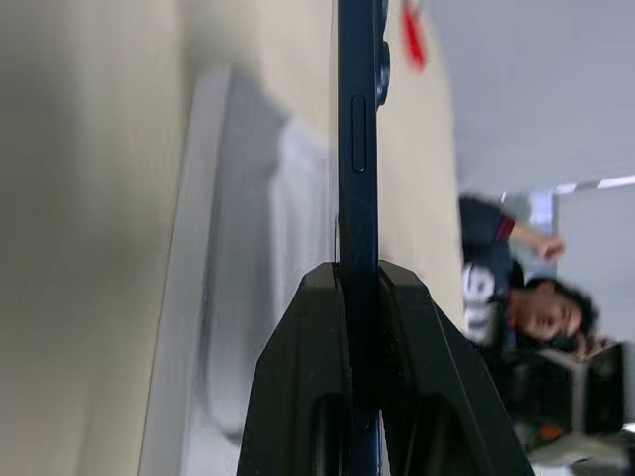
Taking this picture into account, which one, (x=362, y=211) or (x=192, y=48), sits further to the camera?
(x=192, y=48)

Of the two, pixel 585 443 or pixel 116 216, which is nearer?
pixel 116 216

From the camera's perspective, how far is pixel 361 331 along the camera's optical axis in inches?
3.25

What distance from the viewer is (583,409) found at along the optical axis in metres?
0.21

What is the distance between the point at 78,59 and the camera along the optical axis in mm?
121

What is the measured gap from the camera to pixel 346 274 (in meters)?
0.08

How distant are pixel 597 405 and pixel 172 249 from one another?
9.23 inches

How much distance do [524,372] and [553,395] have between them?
19mm

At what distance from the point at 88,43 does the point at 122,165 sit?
0.04 m

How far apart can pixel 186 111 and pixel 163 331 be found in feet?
0.28

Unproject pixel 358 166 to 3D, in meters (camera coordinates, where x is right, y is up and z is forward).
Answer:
(0.009, 0.016, 0.086)

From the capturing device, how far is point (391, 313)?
0.233 ft

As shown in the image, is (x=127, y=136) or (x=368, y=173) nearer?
(x=368, y=173)

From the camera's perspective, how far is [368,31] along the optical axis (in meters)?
0.09

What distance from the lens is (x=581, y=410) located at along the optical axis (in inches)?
8.49

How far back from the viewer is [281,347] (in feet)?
0.22

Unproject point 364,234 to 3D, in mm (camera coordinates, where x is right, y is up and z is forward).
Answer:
(10, 1, 84)

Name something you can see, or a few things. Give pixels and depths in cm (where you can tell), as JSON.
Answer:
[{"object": "person", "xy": [526, 298]}, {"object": "phone", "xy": [357, 149], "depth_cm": 8.6}]
